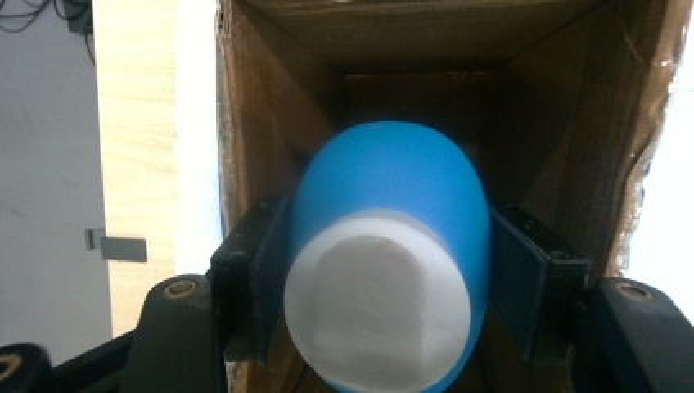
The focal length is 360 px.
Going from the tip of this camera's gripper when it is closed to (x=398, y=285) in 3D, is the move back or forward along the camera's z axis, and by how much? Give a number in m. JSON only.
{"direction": "back", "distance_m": 0.044}

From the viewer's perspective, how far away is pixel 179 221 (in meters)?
0.30

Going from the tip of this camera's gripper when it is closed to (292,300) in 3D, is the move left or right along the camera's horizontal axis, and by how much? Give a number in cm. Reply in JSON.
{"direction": "left", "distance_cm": 2.1}

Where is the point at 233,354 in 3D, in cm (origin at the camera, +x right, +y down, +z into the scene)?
(-2.4, 3.3, 7.5)

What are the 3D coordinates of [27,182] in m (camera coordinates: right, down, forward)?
(-1.029, -0.047, 1.133)

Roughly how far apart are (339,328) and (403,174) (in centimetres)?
3.8

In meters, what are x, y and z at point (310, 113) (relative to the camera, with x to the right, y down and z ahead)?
(-0.018, -0.041, 0.174)

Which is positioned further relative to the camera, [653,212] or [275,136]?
[653,212]

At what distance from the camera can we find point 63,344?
46.53 inches

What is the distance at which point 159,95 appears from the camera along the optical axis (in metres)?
0.29

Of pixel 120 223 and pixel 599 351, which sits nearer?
pixel 599 351

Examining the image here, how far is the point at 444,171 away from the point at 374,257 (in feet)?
0.11

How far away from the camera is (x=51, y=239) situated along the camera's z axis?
3.732 ft

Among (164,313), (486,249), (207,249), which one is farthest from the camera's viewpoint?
(207,249)

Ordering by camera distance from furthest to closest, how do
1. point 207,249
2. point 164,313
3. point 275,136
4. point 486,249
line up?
point 207,249 → point 275,136 → point 486,249 → point 164,313

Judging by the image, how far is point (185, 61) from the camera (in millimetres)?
275

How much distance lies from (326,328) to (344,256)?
16mm

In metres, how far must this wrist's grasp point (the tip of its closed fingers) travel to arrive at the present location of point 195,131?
0.22

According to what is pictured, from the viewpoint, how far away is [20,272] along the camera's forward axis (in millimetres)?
1172

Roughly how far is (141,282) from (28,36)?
123.9 cm

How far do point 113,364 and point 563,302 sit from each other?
0.09 metres

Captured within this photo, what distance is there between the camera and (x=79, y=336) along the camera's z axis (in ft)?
3.82

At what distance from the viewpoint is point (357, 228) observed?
0.07 metres

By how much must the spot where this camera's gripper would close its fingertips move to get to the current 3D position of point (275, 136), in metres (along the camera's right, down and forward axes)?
(-0.035, -0.029, 0.012)

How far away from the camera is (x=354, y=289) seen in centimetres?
7.1

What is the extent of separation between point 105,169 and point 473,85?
30.9cm

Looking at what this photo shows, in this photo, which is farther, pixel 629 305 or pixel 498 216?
pixel 498 216
